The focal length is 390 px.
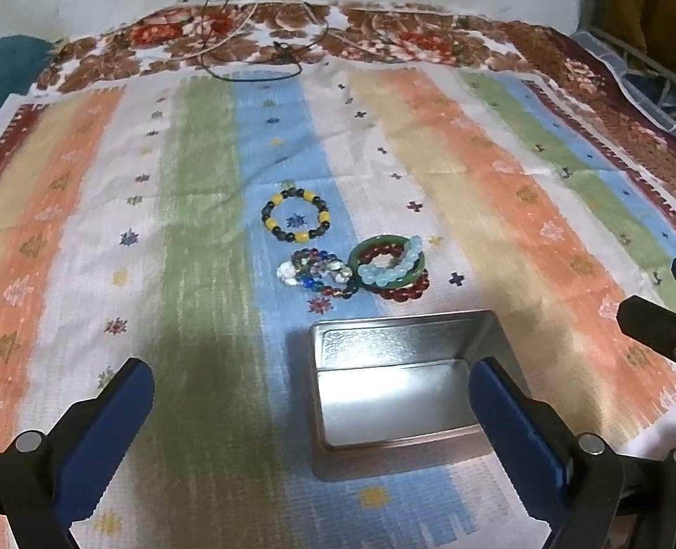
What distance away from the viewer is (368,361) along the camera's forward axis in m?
0.298

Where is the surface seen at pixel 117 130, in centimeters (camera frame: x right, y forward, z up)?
(-35.1, 51.6, 22.9)

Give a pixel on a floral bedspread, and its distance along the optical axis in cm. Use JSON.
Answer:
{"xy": [242, 41], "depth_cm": 77.3}

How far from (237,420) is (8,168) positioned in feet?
1.840

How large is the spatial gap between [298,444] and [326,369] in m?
0.064

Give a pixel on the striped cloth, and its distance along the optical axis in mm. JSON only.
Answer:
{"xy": [53, 280], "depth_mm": 323}

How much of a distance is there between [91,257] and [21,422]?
191mm

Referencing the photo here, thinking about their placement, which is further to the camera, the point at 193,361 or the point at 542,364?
the point at 542,364

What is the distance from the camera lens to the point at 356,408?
284 millimetres

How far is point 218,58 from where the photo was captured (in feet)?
2.365

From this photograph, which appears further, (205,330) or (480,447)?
(205,330)

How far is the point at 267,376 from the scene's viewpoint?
0.968 feet

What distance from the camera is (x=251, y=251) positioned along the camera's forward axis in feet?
1.261

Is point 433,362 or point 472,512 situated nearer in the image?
point 472,512

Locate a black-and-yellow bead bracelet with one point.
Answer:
(295, 217)

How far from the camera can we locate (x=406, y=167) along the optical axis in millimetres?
500

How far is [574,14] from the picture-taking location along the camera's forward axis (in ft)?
3.197

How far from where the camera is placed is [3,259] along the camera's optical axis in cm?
32.9

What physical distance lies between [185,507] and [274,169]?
393 mm

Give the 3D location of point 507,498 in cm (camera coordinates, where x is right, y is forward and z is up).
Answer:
(12.6, 22.9, -16.4)
